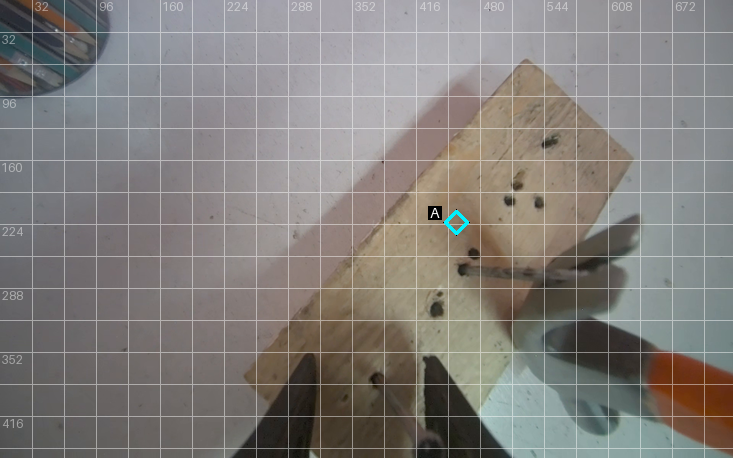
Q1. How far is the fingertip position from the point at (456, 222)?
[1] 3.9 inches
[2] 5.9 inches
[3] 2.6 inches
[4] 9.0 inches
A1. 3

